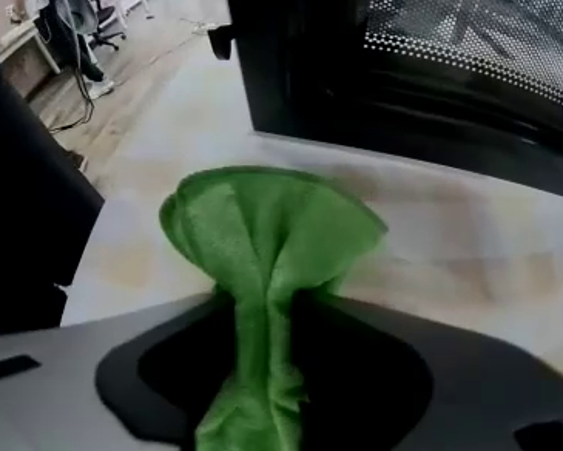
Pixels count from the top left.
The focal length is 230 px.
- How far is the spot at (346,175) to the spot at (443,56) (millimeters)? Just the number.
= 98
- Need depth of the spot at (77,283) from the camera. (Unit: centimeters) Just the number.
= 13.8
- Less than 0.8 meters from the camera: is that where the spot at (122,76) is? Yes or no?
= no
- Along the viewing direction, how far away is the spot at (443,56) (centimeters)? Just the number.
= 9.0
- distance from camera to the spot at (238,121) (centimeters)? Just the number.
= 19.2
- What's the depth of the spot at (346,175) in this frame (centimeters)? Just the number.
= 16.5
